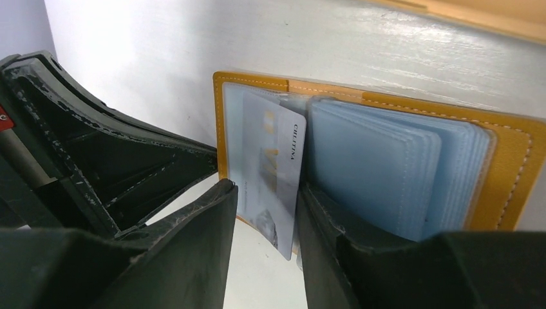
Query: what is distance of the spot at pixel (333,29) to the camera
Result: 122 mm.
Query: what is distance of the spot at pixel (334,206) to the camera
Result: 104 mm.
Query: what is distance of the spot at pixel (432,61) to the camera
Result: 99 mm.
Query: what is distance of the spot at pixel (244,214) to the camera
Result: 186 mm.
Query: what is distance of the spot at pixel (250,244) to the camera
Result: 211 mm.
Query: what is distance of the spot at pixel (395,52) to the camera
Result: 107 mm.
